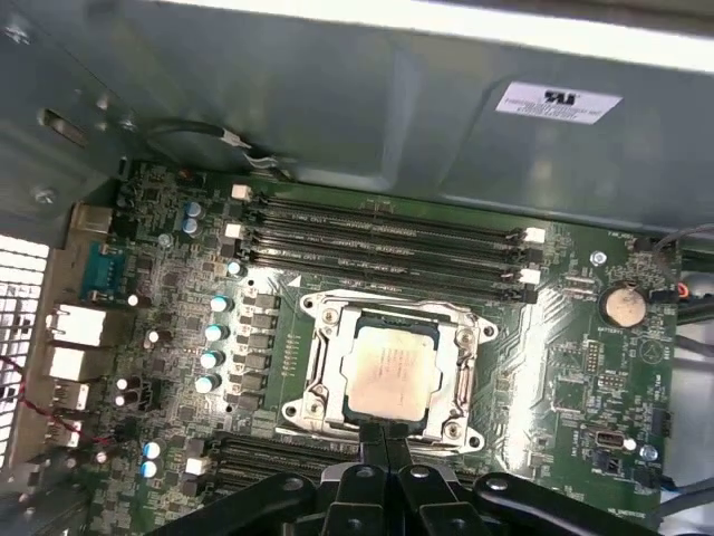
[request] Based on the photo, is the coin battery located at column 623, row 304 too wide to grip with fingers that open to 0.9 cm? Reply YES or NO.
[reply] YES.
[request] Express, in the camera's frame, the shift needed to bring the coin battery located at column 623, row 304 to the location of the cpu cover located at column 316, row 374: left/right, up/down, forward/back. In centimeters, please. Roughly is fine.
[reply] Left by 16 cm; down by 4 cm; forward by 0 cm.
